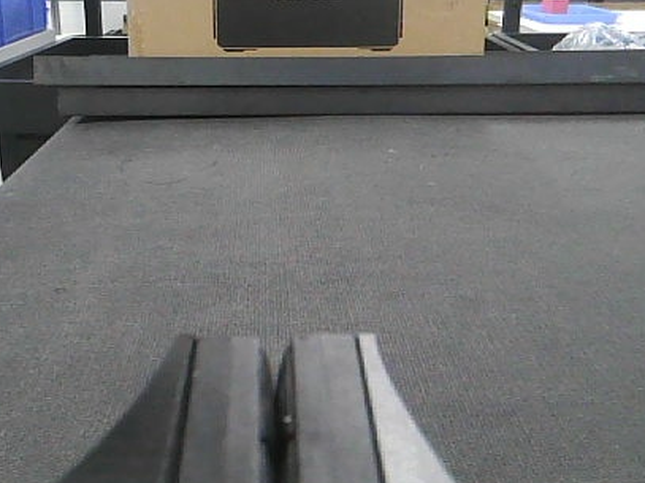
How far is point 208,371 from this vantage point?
0.10 metres

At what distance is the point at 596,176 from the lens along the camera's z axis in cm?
76.4

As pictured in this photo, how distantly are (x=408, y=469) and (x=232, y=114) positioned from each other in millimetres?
903

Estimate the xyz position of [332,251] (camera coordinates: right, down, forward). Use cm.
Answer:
(0.7, 0.7, 59.0)

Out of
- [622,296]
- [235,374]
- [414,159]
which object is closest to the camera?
[235,374]

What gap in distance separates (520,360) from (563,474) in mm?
94

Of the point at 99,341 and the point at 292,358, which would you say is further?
the point at 99,341

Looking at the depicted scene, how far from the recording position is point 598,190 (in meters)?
0.73

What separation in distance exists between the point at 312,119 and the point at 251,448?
88.8 centimetres

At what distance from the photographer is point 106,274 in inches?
21.54

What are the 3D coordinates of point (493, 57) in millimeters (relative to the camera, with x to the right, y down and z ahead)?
(207, -223, 953)

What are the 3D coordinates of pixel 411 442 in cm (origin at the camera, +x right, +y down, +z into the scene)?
(1.0, 2.2, 9.2)

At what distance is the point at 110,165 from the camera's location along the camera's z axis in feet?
2.57

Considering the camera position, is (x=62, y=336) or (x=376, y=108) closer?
(x=62, y=336)

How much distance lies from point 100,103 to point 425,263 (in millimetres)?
537

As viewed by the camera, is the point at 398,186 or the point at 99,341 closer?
the point at 99,341

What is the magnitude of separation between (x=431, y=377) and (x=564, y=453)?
79 mm

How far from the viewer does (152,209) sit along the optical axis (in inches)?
26.17

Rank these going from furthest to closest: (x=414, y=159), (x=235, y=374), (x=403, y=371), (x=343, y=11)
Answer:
(x=343, y=11) → (x=414, y=159) → (x=403, y=371) → (x=235, y=374)

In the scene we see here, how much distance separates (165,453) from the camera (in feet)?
0.29

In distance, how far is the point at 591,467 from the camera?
376mm

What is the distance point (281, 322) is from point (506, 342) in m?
0.13

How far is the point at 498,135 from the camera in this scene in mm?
897
